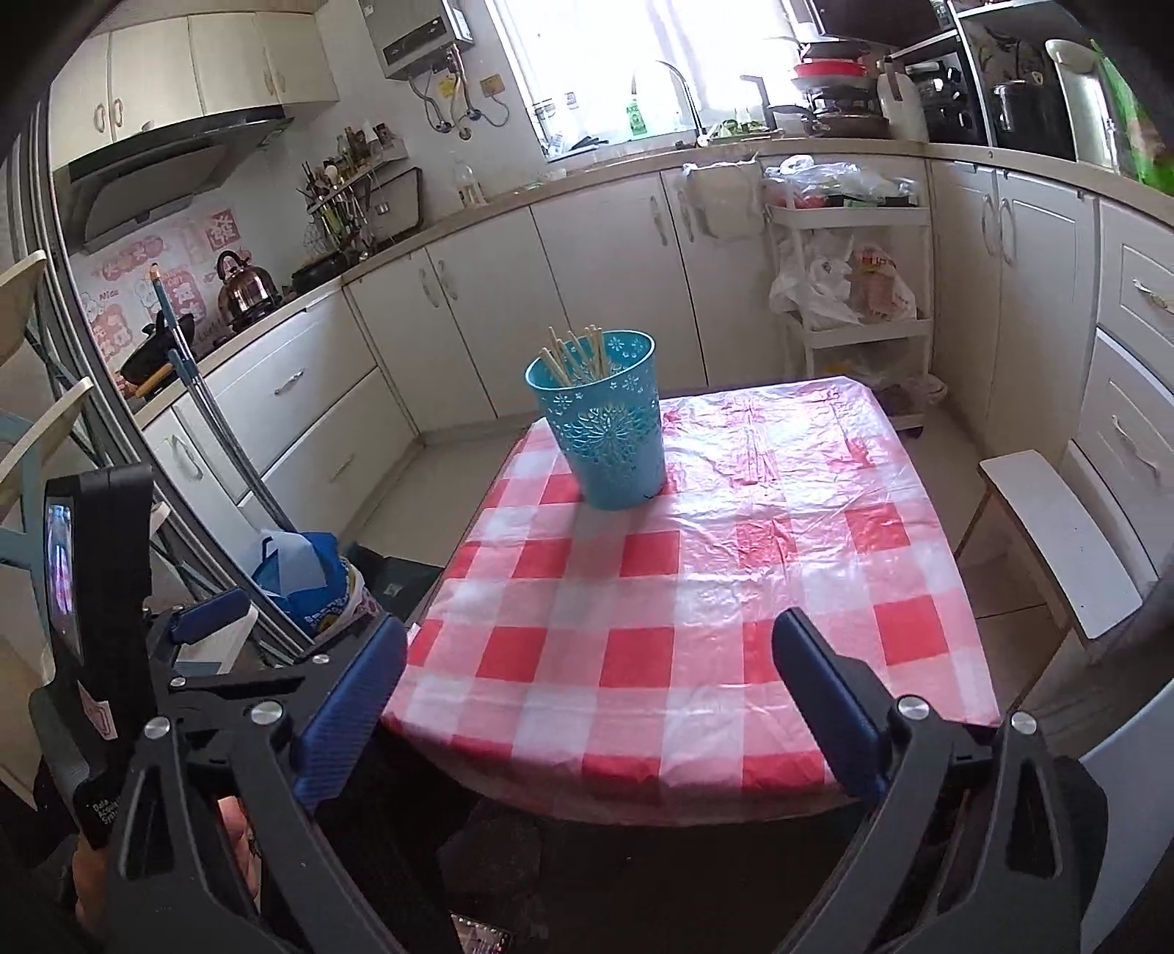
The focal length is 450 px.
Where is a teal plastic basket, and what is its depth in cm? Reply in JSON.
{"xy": [605, 425], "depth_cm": 41.6}
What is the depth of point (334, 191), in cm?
138.7
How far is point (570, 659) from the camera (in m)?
0.355
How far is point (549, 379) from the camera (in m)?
0.470
